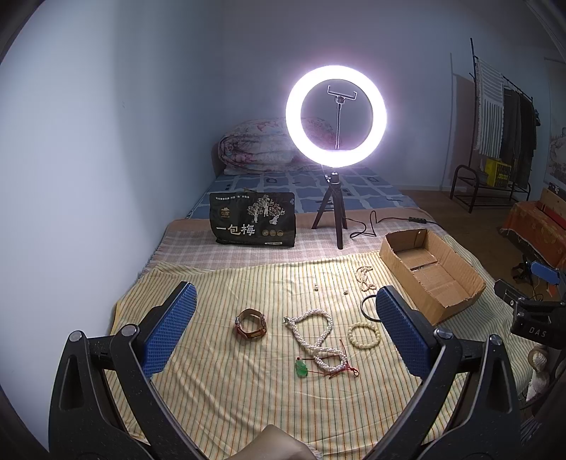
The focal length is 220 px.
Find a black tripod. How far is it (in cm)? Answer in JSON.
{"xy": [335, 187], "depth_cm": 57.0}
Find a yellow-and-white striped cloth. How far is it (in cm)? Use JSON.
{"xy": [225, 385], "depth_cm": 26.0}
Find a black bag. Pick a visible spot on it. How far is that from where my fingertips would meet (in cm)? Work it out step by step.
Where the fingertips would meet: pixel (283, 280), depth ≈ 13.1 cm
Black bag: pixel (242, 218), depth ≈ 58.3 cm
Ahead = object depth - fingertip depth = 58.3 - 13.1 = 45.2 cm
Right of the fingertips ≈ -10.9 cm
Down from the fingertips ≈ -4.9 cm
Distance = √(ahead² + right² + down²) = √(45.2² + (-10.9)² + (-4.9)²) = 46.8 cm
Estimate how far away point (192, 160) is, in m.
0.902
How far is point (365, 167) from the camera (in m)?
1.442
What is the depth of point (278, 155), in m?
1.265
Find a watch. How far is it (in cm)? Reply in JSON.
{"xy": [248, 312], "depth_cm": 38.7}
